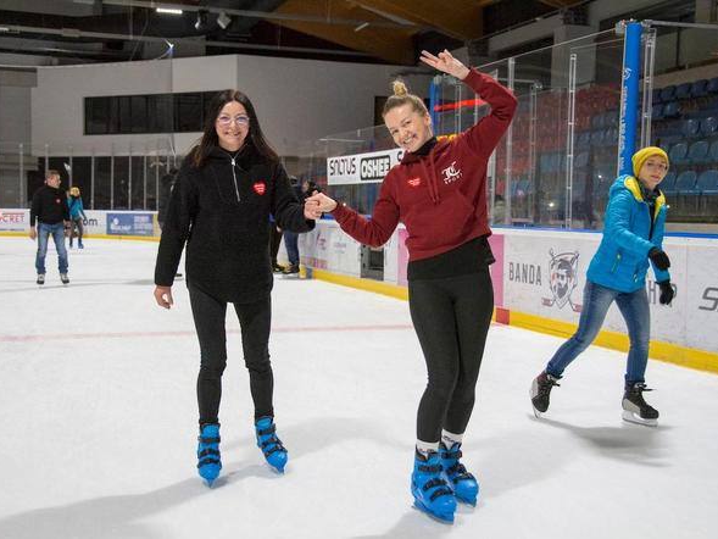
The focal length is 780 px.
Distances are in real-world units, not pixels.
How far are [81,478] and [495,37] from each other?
17.4m

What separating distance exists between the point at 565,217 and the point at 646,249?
3.36m

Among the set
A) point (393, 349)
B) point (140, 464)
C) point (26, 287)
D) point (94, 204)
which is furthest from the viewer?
point (94, 204)

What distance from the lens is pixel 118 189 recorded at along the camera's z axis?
21.9 m

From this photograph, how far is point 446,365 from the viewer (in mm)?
2403

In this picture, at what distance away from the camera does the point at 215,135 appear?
2.76 metres

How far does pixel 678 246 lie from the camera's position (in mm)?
5315

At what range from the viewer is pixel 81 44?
78.2 ft

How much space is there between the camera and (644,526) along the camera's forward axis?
7.78ft

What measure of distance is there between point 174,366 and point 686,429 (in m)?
2.92

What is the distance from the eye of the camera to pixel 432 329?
2.41 metres

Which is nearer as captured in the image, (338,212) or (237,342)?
(338,212)

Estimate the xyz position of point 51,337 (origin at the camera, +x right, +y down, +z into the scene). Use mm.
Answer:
(-2321, 511, 5903)

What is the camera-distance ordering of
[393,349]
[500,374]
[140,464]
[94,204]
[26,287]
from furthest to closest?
[94,204] → [26,287] → [393,349] → [500,374] → [140,464]

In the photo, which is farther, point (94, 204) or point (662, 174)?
point (94, 204)

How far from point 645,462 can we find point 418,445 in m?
1.09

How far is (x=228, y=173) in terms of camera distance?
8.94 feet

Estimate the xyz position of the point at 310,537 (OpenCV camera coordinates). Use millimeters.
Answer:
(-140, 770, 2255)

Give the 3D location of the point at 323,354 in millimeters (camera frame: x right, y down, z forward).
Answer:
(-242, 580, 5361)

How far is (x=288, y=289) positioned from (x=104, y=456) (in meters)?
6.82

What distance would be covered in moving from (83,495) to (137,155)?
20.3 metres

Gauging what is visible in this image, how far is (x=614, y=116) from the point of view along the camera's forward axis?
19.6ft

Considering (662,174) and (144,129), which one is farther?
(144,129)
